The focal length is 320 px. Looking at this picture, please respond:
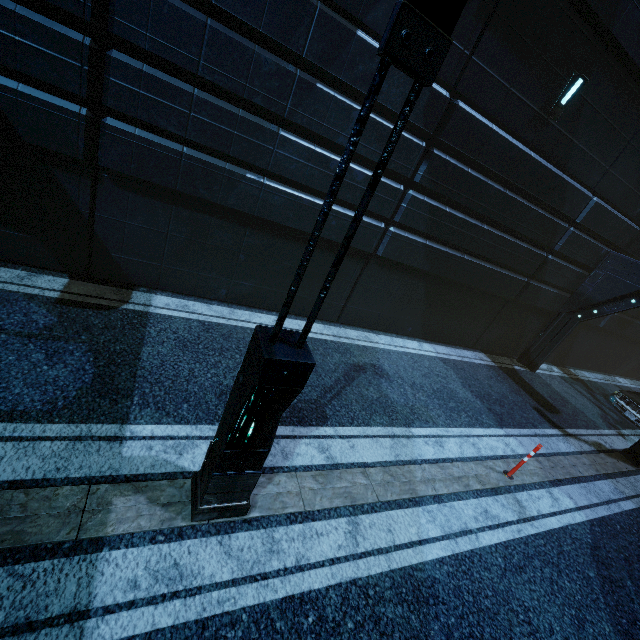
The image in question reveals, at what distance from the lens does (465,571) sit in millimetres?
4473

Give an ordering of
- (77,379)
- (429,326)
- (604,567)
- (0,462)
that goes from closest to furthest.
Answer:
(0,462)
(77,379)
(604,567)
(429,326)

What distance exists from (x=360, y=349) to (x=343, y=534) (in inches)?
194

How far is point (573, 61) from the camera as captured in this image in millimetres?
7094

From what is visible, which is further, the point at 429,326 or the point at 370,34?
the point at 429,326

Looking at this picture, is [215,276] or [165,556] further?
[215,276]

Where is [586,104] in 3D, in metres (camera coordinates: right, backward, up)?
(6.48, -7.79, 5.24)

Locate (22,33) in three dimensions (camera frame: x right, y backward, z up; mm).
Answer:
(-4060, -4367, 3910)

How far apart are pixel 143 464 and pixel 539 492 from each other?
7.44m

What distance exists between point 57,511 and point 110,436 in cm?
96

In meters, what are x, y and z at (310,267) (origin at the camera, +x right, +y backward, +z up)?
(-0.24, -8.02, 1.32)

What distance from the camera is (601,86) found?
7.64m

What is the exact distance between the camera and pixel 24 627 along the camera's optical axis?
257 centimetres

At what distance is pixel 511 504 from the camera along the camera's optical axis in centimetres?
595

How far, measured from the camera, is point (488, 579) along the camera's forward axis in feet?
14.8

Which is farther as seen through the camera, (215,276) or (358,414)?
(215,276)

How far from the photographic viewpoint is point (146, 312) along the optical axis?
6.43 metres

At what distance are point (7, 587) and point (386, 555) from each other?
393cm

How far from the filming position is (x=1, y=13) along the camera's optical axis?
4.22m

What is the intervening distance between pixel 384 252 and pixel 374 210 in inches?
46.1

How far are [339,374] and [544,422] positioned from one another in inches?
263

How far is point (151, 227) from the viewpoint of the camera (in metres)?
6.41

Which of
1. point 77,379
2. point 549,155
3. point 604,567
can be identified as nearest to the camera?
point 77,379
